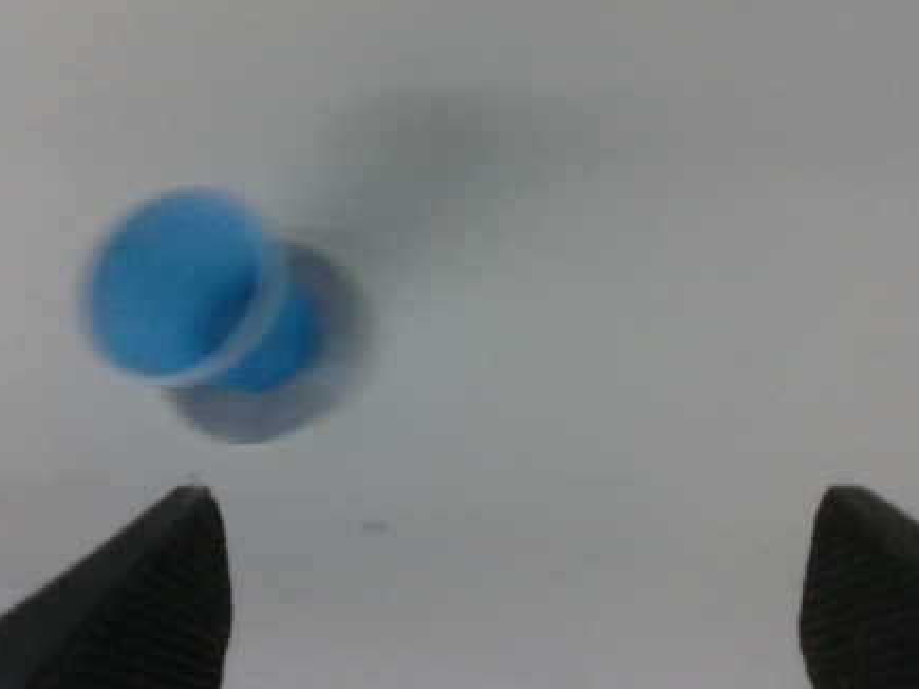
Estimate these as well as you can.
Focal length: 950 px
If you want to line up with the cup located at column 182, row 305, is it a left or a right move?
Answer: Aligning the TCP with the cup located at column 182, row 305 requires a shift to the left.
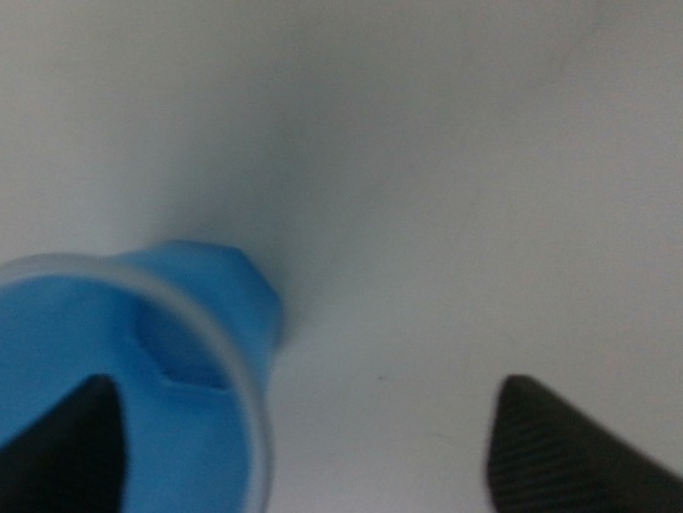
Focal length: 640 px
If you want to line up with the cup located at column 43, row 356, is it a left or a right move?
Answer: Aligning the TCP with the cup located at column 43, row 356 requires a shift to the left.
